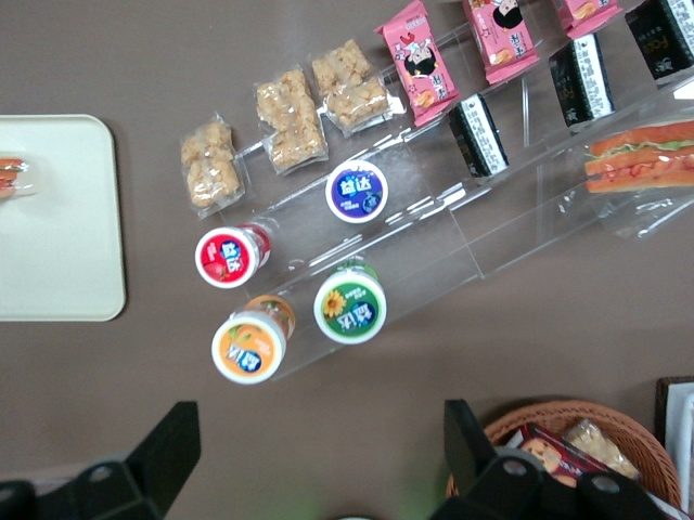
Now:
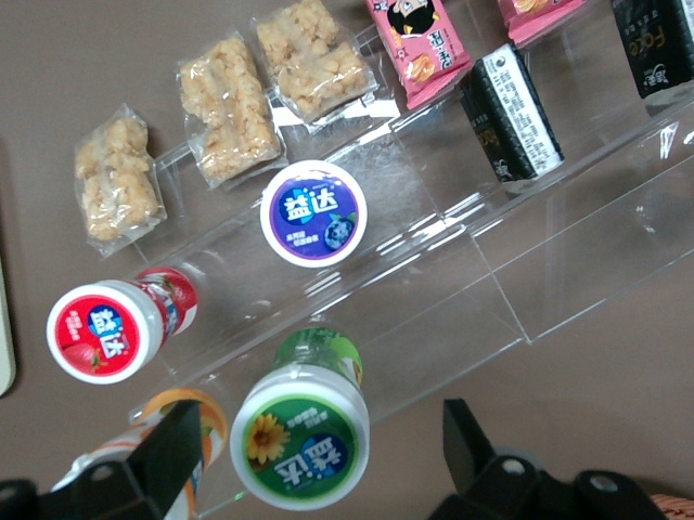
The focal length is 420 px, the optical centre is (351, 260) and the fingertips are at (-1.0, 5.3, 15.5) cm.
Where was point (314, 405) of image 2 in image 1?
[359, 287]
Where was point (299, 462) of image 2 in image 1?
[350, 316]
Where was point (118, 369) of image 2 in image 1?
[235, 279]
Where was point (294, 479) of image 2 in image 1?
[346, 326]
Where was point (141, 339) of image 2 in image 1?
[250, 262]
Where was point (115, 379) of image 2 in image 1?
[233, 285]
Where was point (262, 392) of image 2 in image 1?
[332, 279]
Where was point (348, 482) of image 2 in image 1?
[373, 330]
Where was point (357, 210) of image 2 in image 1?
[382, 190]
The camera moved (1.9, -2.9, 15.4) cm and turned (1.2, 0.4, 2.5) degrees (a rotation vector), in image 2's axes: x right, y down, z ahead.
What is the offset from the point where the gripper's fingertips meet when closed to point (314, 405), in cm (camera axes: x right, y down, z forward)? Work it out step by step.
Match in image 1: (359, 287)
Lens distortion: small
Without the rotation = (359, 287) rotated by (-1.2, -0.4, -2.5) degrees = (357, 296)
Shift in y = 296 - 405 = -109 px
Pixels from centre = 296 - 260 = 36 px
Depth = (focal length · move down - pixels from centre · move ahead) / shift = (420 · (-2.9) - 36 · 15.4) / (-109) = (-1218 - 554.4) / (-109) = -1772.4 / (-109) = 16.3 cm
Right of the camera = (x - centre x) · depth / focal length = (314 - 351) · 16.3 / 420 = -1.4 cm
Down from the camera = (y - centre y) · depth / focal length = (405 - 260) · 16.3 / 420 = 5.6 cm
Offset = (right, down, depth) - fingertips = (-1.4, 5.6, 16.3) - (-1.0, 5.3, 15.5) = (-0.4, 0.3, 0.8) cm
Between the fingers? maybe
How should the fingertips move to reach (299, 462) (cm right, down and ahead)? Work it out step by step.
Match in image 1: (350, 316)
Lens distortion: small
Without the rotation = (350, 316) rotated by (-1.2, -0.4, -2.5) degrees = (350, 325)
Shift in y = 325 - 462 = -137 px
Pixels from centre = 325 - 260 = 65 px
Depth = (focal length · move down - pixels from centre · move ahead) / shift = (420 · (-2.9) - 65 · 15.4) / (-137) = (-1218 - 1001) / (-137) = -2219 / (-137) = 16.2 cm
Right of the camera = (x - centre x) · depth / focal length = (299 - 351) · 16.2 / 420 = -2.0 cm
Down from the camera = (y - centre y) · depth / focal length = (462 - 260) · 16.2 / 420 = 7.8 cm
Offset = (right, down, depth) - fingertips = (-2.0, 7.8, 16.2) - (-1.0, 5.3, 15.5) = (-1.0, 2.5, 0.7) cm
Between the fingers? no
